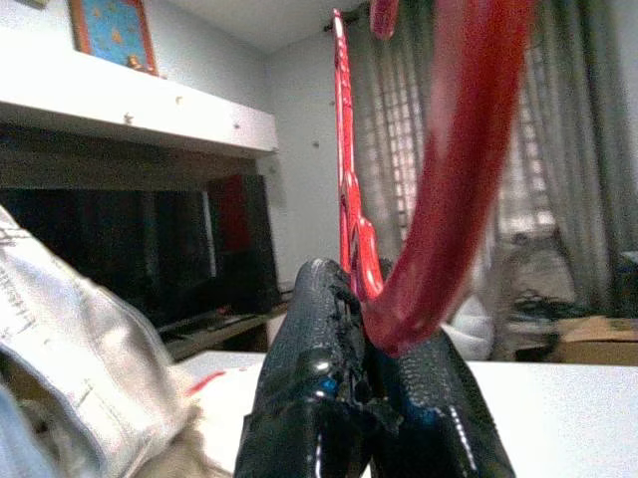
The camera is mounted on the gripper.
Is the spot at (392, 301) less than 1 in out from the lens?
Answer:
No
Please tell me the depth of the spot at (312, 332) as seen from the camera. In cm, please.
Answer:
6.4 cm
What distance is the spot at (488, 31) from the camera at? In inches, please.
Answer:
1.6 in
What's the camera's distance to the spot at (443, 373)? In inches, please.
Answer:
2.5 in
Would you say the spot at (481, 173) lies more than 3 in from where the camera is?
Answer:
No
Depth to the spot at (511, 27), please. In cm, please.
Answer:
4.2 cm
